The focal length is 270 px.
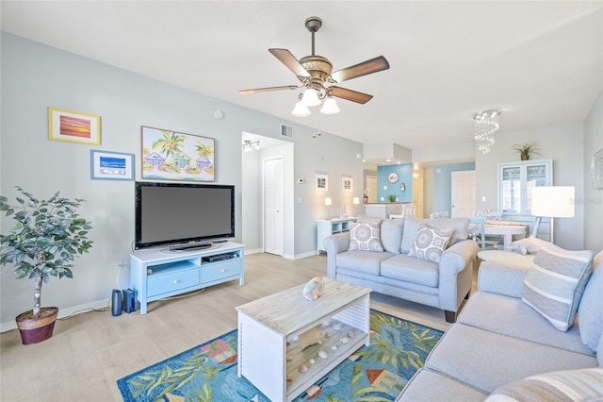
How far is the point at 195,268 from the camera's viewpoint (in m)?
3.07

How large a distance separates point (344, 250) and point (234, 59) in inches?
101

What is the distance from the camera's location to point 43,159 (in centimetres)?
255

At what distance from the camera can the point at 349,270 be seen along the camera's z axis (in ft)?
10.5

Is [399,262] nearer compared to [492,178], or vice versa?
[399,262]

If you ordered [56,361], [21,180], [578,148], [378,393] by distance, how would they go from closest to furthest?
[378,393]
[56,361]
[21,180]
[578,148]

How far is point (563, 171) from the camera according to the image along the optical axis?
522cm

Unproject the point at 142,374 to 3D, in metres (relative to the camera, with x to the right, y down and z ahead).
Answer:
(-1.07, 1.17, 1.79)

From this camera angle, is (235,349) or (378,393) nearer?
(378,393)

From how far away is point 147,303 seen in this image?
2932 millimetres

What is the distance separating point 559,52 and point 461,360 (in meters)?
3.16

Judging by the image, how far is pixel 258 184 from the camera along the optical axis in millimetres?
5898

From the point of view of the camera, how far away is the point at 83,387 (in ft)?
5.47

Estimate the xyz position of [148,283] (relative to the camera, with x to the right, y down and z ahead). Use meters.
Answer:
(-1.56, 0.84, 2.71)

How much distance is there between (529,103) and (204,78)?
15.3 feet

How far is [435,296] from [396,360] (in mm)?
936

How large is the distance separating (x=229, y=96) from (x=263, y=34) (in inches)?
62.3

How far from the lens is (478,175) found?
629cm

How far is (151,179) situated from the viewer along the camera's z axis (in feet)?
10.5

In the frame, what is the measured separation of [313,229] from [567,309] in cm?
425

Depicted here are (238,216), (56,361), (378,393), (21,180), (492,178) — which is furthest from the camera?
(492,178)

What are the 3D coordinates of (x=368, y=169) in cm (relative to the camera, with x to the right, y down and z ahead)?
(244, -115, 964)

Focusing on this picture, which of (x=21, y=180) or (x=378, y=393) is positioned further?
(x=21, y=180)
